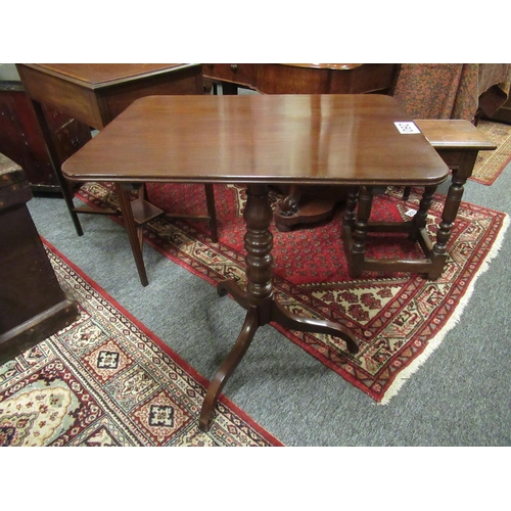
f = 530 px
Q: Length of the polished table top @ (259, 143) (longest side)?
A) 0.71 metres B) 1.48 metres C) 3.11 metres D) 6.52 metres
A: A)
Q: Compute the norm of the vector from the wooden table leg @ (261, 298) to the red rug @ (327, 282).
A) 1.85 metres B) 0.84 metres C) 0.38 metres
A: C)
